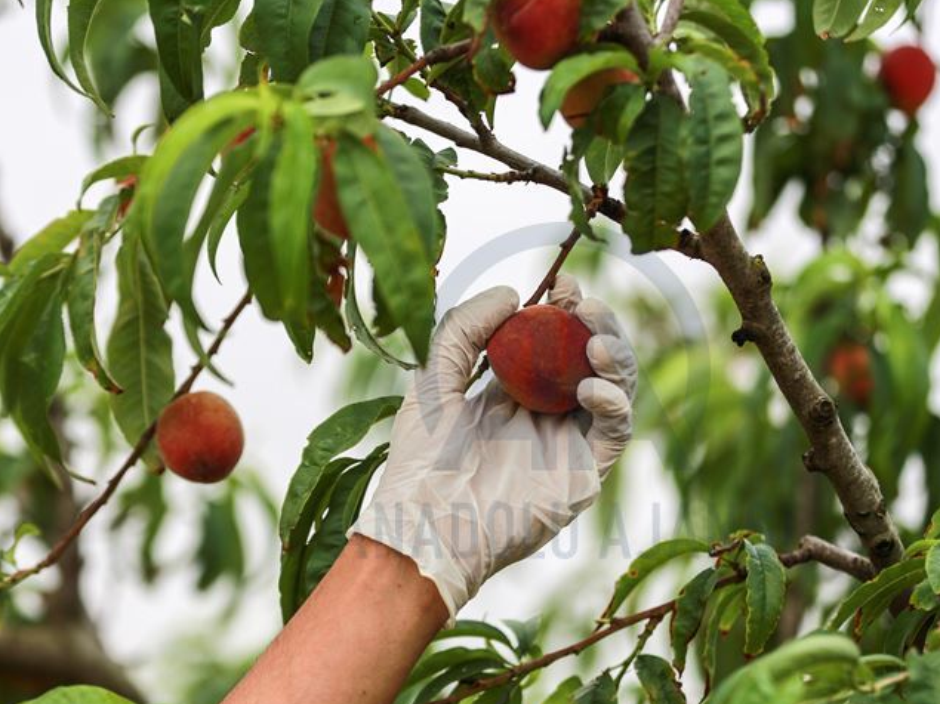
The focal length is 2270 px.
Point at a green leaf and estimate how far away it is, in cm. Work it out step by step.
Position in the image: (388, 240)
Edges: (347, 136), (427, 352)
Span in pixels = sqrt((427 - 347)^2 + (352 - 136)^2) = 230 px
Physical span: about 10.1 cm
Distance = focal length * physical span / span in pixels = 2270 * 10.1 / 230 = 99.7 cm
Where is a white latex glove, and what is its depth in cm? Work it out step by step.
Position in the image: (496, 450)
Edges: (413, 559), (603, 305)
Span in pixels = sqrt((603 - 413)^2 + (559 - 305)^2) = 317 px
Physical span: about 17.6 cm
Distance = focal length * physical span / span in pixels = 2270 * 17.6 / 317 = 126.0 cm
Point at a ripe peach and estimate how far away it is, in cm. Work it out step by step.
Position in the image: (541, 358)
Edges: (524, 309), (558, 411)
Span in pixels = sqrt((558 - 524)^2 + (411 - 309)^2) = 108 px
Physical span: about 5.9 cm
Distance = focal length * physical span / span in pixels = 2270 * 5.9 / 108 = 124.0 cm
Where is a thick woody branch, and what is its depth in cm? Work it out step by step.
Position in the image: (789, 358)
Edges: (620, 17), (887, 562)
Span in pixels = sqrt((887 - 620)^2 + (562 - 17)^2) = 607 px
Physical span: about 32.3 cm
Distance = focal length * physical span / span in pixels = 2270 * 32.3 / 607 = 120.8 cm
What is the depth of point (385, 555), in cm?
121.7
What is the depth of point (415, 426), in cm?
125.8
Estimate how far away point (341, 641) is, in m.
1.20
